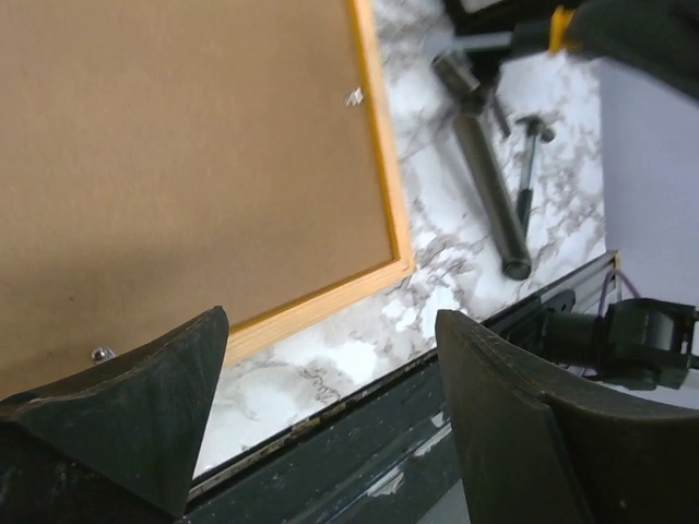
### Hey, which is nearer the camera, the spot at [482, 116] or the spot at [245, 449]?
spot at [245, 449]

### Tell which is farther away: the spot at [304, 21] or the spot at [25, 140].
spot at [304, 21]

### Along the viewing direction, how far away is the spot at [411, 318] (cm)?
34.7

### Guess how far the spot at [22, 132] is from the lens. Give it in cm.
16.8

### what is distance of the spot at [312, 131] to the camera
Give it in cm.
25.7

